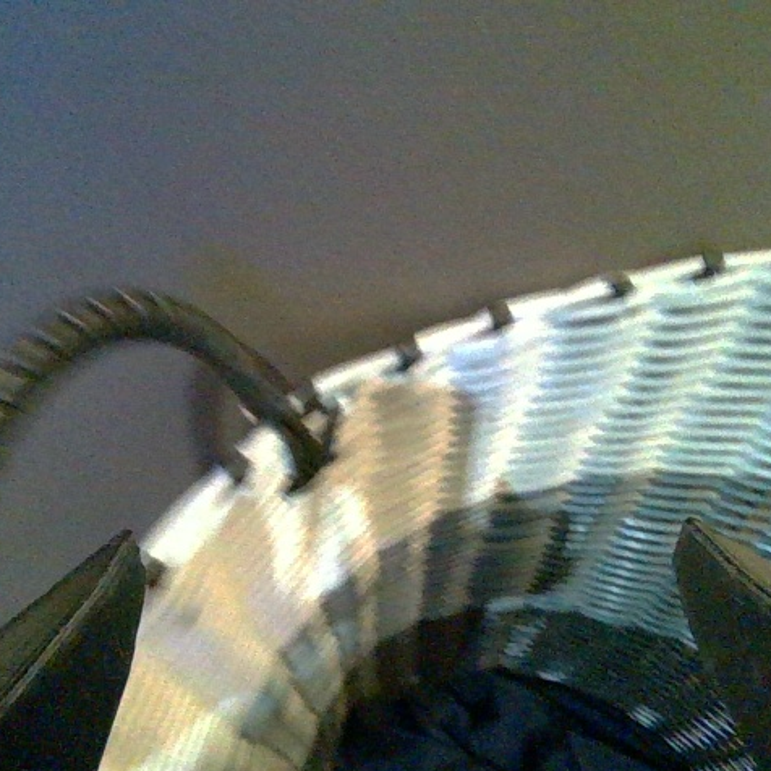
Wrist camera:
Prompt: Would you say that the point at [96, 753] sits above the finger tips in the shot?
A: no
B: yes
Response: A

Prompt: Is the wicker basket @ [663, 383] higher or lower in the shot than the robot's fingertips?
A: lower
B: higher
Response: B

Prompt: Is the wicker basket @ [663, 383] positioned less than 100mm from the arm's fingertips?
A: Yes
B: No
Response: B

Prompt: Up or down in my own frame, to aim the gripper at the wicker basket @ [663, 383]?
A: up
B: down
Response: B

